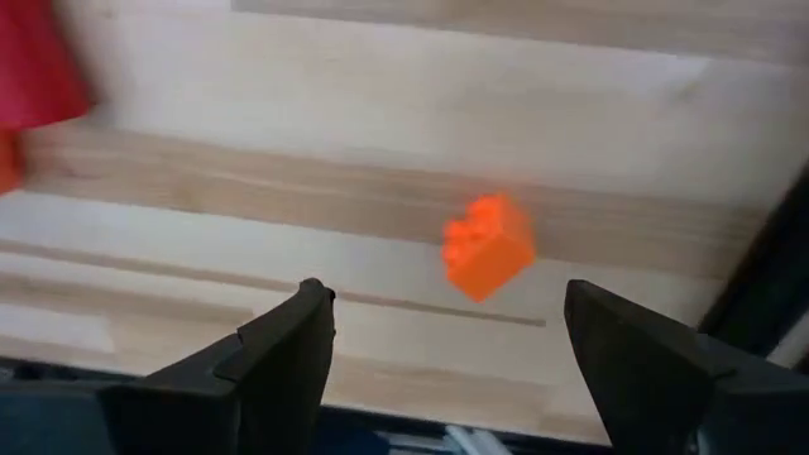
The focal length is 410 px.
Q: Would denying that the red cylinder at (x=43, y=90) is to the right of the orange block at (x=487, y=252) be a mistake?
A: No.
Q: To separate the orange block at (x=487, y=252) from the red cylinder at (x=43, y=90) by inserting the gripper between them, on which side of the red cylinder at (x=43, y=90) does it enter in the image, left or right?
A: Right.
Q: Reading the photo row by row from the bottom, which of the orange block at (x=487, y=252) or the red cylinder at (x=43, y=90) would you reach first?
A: The orange block.
